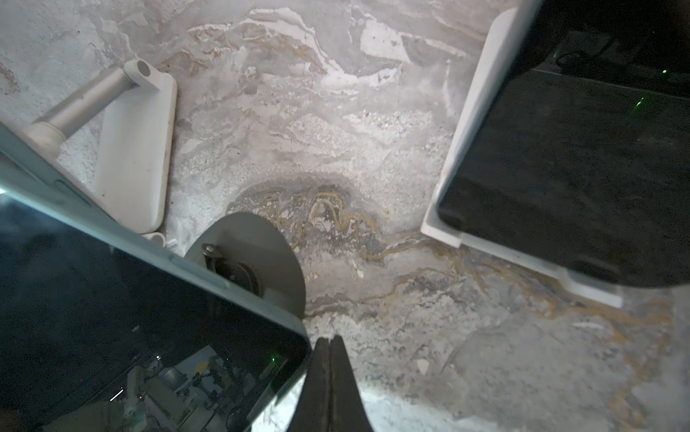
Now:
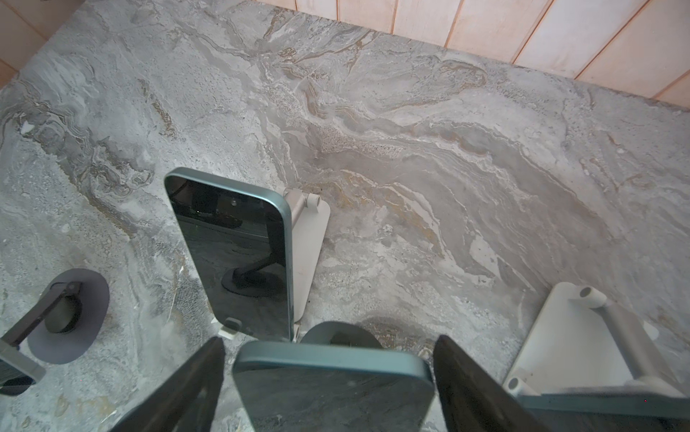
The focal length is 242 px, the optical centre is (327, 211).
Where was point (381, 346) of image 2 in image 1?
[263, 219]
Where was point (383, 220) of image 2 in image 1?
[244, 64]
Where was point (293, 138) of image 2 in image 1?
[131, 24]
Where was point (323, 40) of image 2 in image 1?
out of view
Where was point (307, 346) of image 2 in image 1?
moved
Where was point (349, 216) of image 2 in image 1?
[203, 81]
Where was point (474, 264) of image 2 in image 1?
[370, 60]
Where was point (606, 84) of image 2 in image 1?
out of view
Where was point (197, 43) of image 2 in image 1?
out of view
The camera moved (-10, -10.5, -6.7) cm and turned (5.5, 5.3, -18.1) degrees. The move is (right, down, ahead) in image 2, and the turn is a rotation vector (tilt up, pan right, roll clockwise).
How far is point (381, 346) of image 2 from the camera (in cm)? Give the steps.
Same point in image 1: (263, 219)
Lens distortion: small, but non-square pixels can throw off triangulation
Depth by eye ~ 20.7 cm
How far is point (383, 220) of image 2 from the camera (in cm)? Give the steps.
Same point in image 1: (244, 64)
Lens distortion: small, but non-square pixels can throw off triangulation
Depth by eye ~ 24.0 cm
